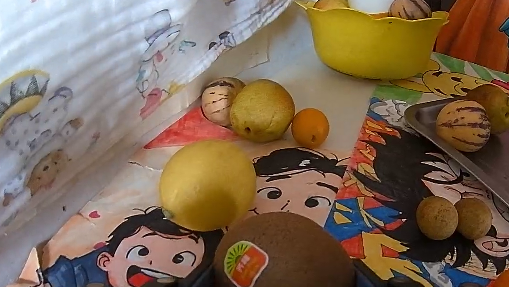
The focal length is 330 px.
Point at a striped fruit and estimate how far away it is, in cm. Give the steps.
Pixel: (218, 99)
Edges: (211, 122), (227, 77)
Span in pixels = √((227 - 211)² + (122 - 77)²) = 48 px
Actual span ≈ 4.5 cm
Depth = focal length × actual span / span in pixels = 330 × 4.5 / 48 = 30.9 cm
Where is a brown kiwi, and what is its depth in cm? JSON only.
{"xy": [285, 275], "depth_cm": 12.0}
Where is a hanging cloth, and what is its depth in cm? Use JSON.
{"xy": [82, 13], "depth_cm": 11.3}
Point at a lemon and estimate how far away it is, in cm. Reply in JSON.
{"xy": [207, 185], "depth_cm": 17.6}
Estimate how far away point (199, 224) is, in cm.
18.2
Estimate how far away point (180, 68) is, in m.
0.23
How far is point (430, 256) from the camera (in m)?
0.18
